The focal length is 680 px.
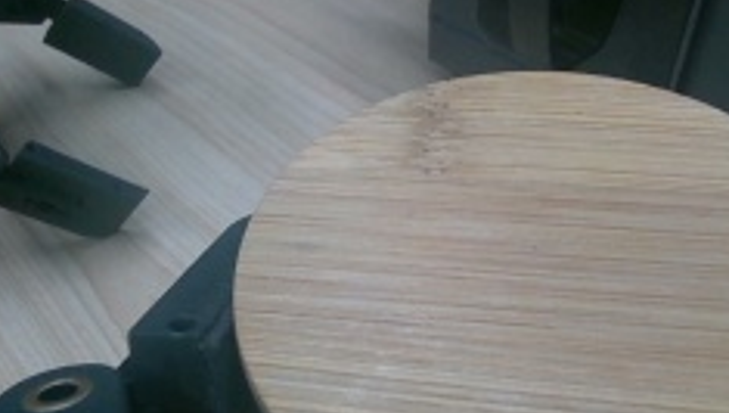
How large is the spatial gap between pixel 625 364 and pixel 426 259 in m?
0.024

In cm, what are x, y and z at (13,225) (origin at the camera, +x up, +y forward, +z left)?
(-0.6, 24.5, 11.4)

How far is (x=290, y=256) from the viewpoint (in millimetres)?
79

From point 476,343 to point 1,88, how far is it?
303 mm

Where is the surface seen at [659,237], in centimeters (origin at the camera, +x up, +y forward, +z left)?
(-0.4, 7.4, -3.4)

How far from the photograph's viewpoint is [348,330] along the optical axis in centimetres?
7.0

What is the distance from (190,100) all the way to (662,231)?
9.67 inches

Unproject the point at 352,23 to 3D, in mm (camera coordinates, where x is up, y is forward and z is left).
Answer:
(88, 329, 5)

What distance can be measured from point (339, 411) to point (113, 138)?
9.34 inches

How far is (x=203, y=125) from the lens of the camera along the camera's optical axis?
277 millimetres

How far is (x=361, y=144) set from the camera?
0.306 feet

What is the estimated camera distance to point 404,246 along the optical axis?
78 mm

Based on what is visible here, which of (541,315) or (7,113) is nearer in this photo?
(541,315)

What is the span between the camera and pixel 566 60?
0.681ft

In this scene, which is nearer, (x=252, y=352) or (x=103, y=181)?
(x=252, y=352)

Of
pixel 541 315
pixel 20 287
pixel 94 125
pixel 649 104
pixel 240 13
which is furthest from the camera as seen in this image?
pixel 240 13

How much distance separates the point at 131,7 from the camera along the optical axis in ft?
1.191

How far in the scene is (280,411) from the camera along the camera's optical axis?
0.212 ft

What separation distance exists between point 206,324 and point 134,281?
14.8 centimetres

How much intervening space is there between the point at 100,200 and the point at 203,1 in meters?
0.170

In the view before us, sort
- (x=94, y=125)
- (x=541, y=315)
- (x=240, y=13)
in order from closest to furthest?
(x=541, y=315) → (x=94, y=125) → (x=240, y=13)

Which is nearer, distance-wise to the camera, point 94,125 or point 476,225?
point 476,225

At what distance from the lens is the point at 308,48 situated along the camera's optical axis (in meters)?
0.316
